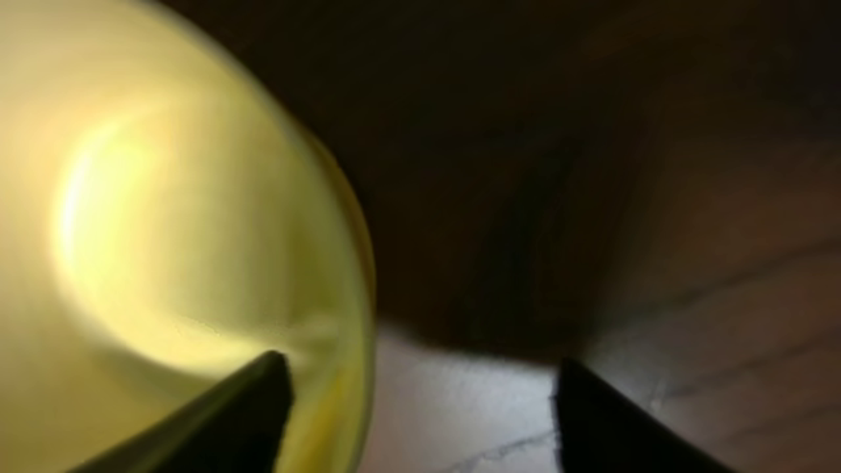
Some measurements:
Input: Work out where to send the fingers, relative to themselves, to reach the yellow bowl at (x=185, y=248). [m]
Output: 0.068 m left / 0.016 m up / 0.039 m forward
